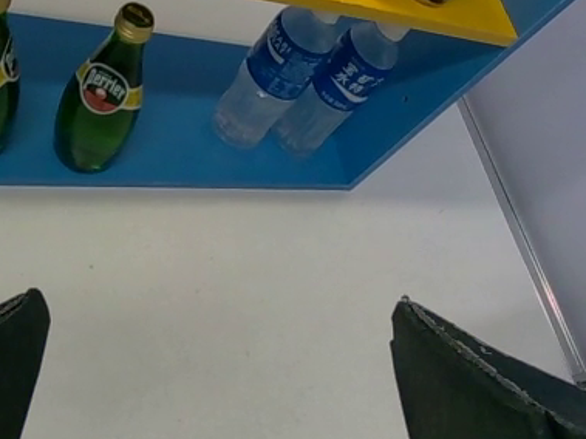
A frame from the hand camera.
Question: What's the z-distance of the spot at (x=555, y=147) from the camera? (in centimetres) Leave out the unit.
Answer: 91.7

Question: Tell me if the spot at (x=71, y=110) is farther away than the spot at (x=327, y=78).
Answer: No.

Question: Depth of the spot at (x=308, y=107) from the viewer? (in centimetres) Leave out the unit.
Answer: 65.7

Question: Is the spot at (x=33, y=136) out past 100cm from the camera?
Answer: No.

